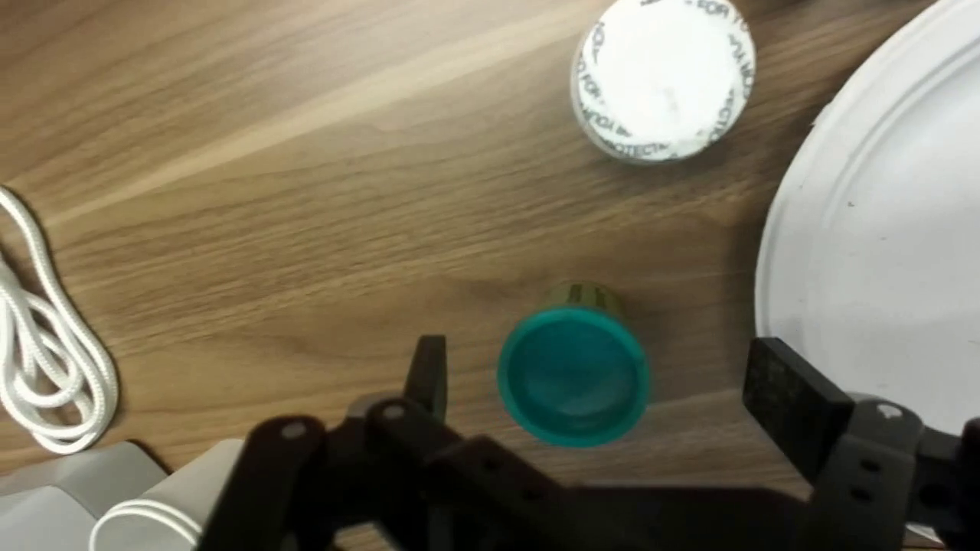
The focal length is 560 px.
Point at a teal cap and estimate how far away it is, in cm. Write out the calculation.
Pixel: (573, 370)
Edges: (497, 376), (649, 376)
Span in the image = 649 - 497 = 152 px
Physical span ≈ 5.1 cm
Depth = focal length × physical span / span in the image = 560 × 5.1 / 152 = 18.8 cm
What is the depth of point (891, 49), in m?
0.171
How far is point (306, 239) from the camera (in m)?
0.254
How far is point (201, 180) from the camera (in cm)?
25.6
